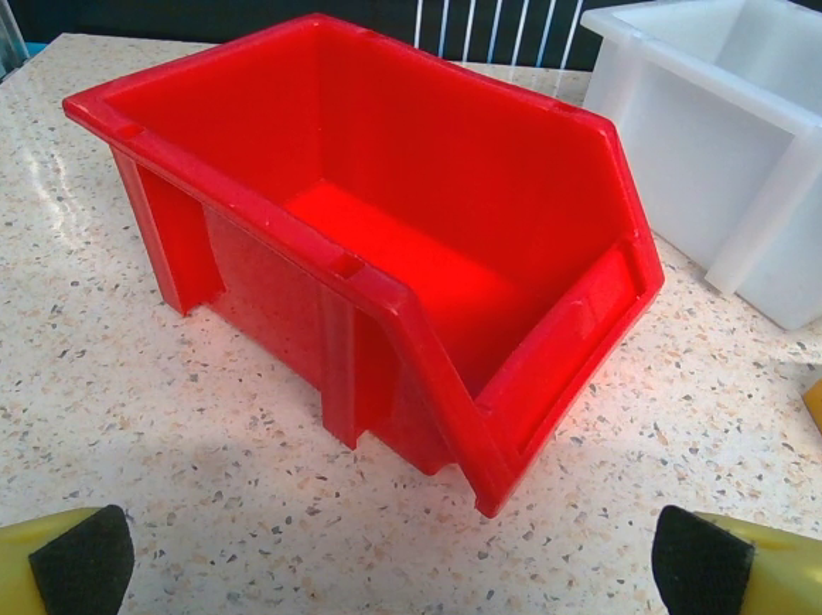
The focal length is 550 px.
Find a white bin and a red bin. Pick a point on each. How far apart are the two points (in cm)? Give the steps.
White bin: at (716, 91), depth ~ 21.7 cm
Red bin: at (420, 226), depth ~ 25.9 cm
Offset in the image plane ~ 12.4 cm
Depth offset = 25.9 - 21.7 = 4.2 cm
Distance = sqrt(offset in the image plane**2 + depth offset**2) = sqrt(12.4**2 + 4.2**2) = 13.1 cm
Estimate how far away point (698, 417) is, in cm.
20.2
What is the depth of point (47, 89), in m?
0.352
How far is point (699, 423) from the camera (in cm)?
20.0
